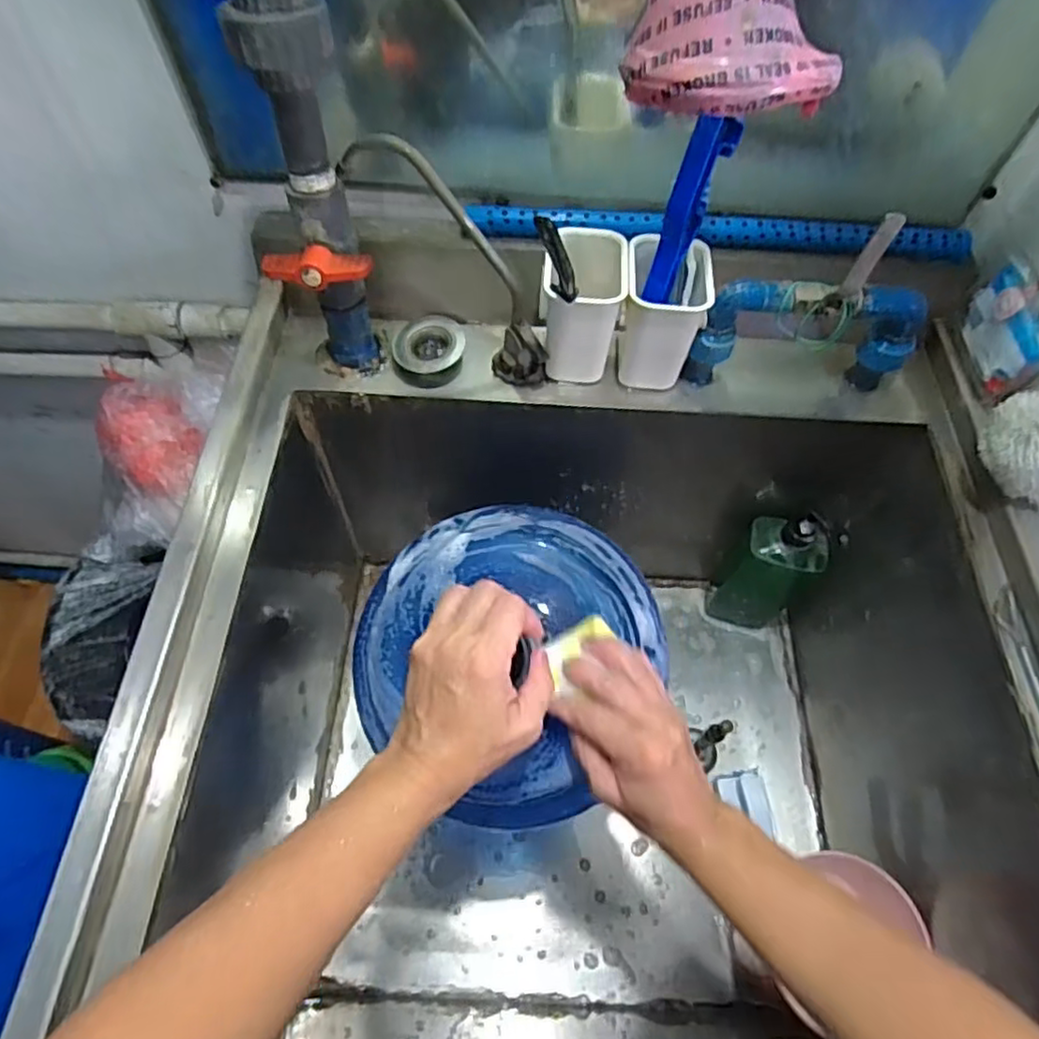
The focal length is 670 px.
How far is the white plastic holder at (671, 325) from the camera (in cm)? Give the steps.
Endpoints: (656, 235), (638, 390)
Actual size ~ 14.4 cm
Size in the image = sqrt((656 - 638)**2 + (390 - 235)**2) = 156 px
Distance from the camera = focal length * actual size / size in the image = 670 * 14.4 / 156 = 61.8 cm
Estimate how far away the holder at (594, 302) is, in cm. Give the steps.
Endpoints: (589, 228), (577, 384)
Actual size ~ 14.4 cm
Size in the image = sqrt((589 - 577)**2 + (384 - 228)**2) = 156 px
Distance from the camera = focal length * actual size / size in the image = 670 * 14.4 / 156 = 61.8 cm
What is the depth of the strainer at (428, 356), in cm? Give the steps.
Endpoints: (391, 349), (465, 349)
Actual size ~ 7.3 cm
Size in the image = 465 - 391 = 74 px
Distance from the camera = focal length * actual size / size in the image = 670 * 7.3 / 74 = 66.1 cm
